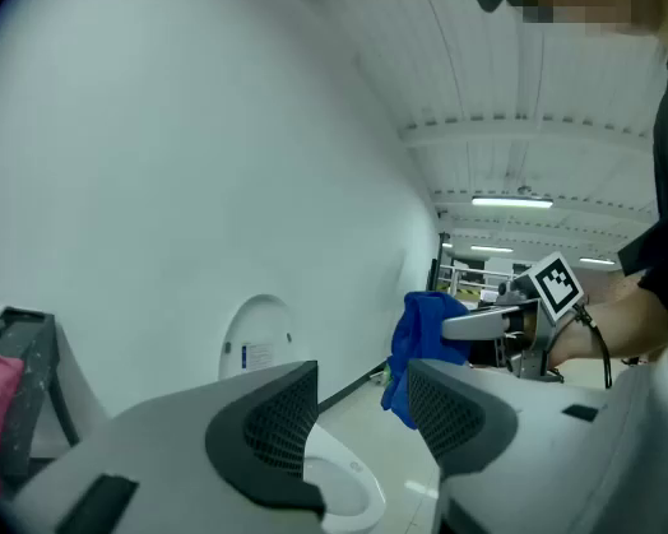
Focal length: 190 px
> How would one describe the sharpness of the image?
Somewhat soft, with limited fine detail
> From where the camera sits, does the spot at [501, 165] lie nearer than the cloth at [416, 348]?
Nope
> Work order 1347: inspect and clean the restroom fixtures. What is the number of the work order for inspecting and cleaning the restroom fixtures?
The work order number is 1347.
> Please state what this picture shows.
The picture shows a wide-angle view past two grey gripper jaws towards a white toilet beside a plain wall, with a person's arm, a device bearing a black-and-white marker, and a blue cloth on the right.
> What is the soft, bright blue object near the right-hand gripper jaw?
A blue cloth
